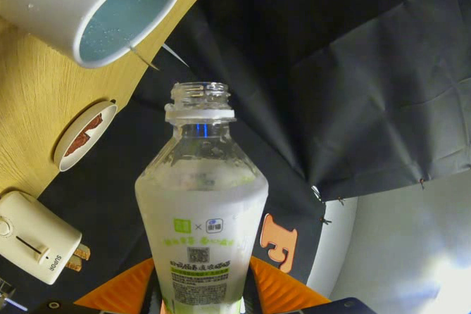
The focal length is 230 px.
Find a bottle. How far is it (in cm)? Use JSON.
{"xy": [199, 184], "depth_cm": 8.0}
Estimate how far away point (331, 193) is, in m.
1.284
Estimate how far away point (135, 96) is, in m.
0.761
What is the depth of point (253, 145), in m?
1.032
